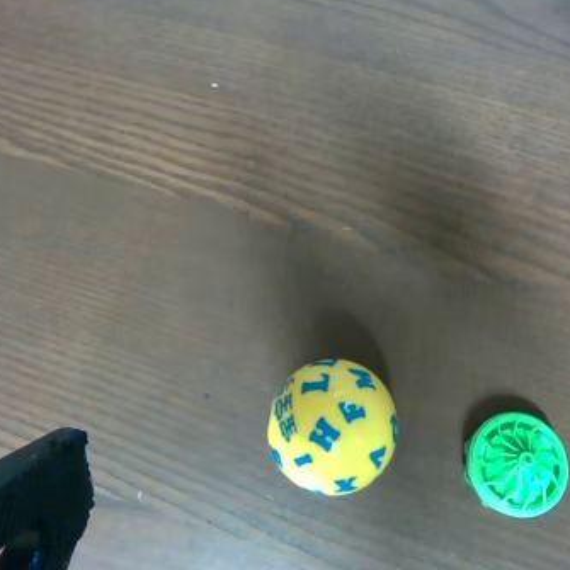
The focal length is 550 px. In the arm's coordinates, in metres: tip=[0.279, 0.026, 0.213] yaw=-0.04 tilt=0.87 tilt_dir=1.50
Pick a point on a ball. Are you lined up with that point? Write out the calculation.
Ball: pixel (332, 427)
Going straight down, the gripper lands at: (325, 486)
Error right in the picture ≈ 0.002 m
Error up in the picture ≈ 0.024 m
Picture right, in the arm's axes = (cos(yaw), sin(yaw)) = (cos(-0.04), sin(-0.04)) = (0.999, -0.040)
Picture up, in the arm's axes = (-sin(yaw), cos(yaw)) = (0.040, 0.999)
Move = error right * picture right + error up * picture up = 0.002 * (0.999, -0.040) + 0.024 * (0.040, 0.999) = (0.003, 0.024) m
New position = tip + move = (0.279, 0.026) + (0.003, 0.024) = (0.282, 0.050) m
Length of the move = sqrt(0.003^2 + 0.024^2) = 0.024 m
Lined up (within 0.02 m)? 0.024 >= 0.02, so no
